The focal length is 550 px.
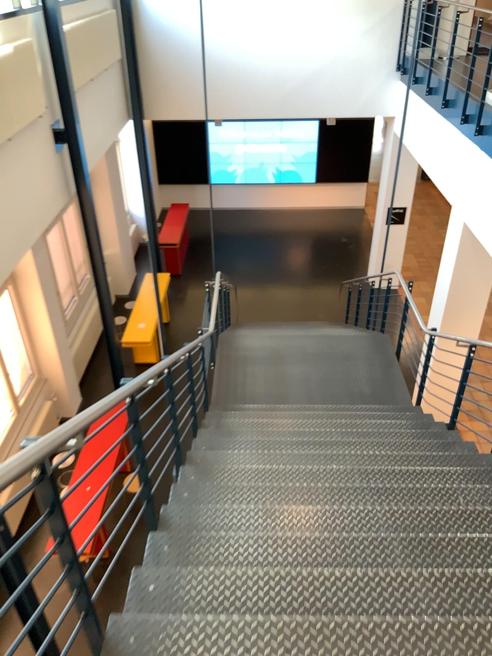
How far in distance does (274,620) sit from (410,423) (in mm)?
3108

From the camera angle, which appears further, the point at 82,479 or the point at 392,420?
the point at 392,420

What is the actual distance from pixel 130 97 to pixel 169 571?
7.34 feet

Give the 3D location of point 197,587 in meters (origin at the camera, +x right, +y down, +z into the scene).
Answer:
(-0.19, 1.06, 2.18)

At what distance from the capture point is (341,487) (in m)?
3.24

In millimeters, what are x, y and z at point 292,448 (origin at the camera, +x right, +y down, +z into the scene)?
(349, 942, 4066)

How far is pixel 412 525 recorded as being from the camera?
2.74 meters

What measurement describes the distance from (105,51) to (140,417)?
5.78 feet

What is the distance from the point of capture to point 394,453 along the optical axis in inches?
154

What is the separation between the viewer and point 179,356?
403 centimetres

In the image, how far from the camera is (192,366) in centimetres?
458

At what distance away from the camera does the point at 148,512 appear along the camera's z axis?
269cm

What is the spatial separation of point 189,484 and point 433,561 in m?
1.48

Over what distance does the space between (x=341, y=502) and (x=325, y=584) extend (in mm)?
842

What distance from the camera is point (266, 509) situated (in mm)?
2906

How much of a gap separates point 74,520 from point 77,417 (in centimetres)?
55

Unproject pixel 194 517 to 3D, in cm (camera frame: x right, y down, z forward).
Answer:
(-26, 101, 282)

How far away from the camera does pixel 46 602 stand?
1510mm

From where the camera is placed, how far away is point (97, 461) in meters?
1.97
